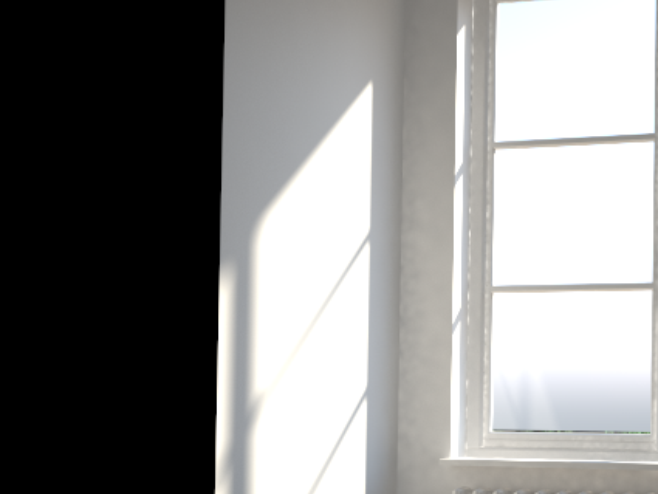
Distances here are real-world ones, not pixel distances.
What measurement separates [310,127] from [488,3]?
1.04 metres

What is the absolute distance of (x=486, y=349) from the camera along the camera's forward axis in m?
4.37

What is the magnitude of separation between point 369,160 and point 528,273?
655 millimetres

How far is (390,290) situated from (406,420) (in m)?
0.41

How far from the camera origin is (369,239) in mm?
4115

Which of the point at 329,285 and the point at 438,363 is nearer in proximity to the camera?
the point at 329,285

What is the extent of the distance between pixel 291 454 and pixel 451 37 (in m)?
1.51

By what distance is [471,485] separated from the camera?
4.15m

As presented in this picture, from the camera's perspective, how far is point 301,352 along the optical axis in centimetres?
366

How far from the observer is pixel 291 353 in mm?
3609

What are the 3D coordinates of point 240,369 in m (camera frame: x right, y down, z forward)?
(-0.21, 0.30, 3.35)

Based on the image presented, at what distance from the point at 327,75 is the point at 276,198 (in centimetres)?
49

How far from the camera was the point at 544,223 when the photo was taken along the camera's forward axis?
14.3 feet

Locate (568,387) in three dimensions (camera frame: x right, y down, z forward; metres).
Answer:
(0.75, 0.44, 4.26)

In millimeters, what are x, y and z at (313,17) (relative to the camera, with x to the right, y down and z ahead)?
(-37, -613, 3814)

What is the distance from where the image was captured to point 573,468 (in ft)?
13.2

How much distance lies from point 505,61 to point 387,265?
31.6 inches

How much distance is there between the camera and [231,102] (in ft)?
11.1

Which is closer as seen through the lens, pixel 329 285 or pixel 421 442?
pixel 329 285

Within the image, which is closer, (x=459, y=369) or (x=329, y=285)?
(x=329, y=285)

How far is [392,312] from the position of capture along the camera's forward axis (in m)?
4.27
